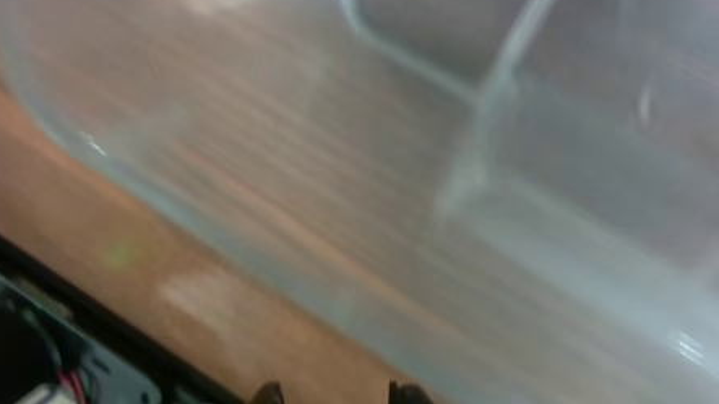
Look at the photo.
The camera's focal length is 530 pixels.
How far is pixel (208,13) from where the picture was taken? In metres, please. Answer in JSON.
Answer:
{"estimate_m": 0.235}
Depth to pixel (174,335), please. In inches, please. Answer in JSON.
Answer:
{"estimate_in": 12.7}
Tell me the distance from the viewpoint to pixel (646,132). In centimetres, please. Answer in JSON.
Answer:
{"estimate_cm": 18.9}
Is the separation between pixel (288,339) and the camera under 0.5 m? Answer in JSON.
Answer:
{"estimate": true}
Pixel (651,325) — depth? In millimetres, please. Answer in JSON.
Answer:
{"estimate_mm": 213}
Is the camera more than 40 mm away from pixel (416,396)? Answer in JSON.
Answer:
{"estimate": true}
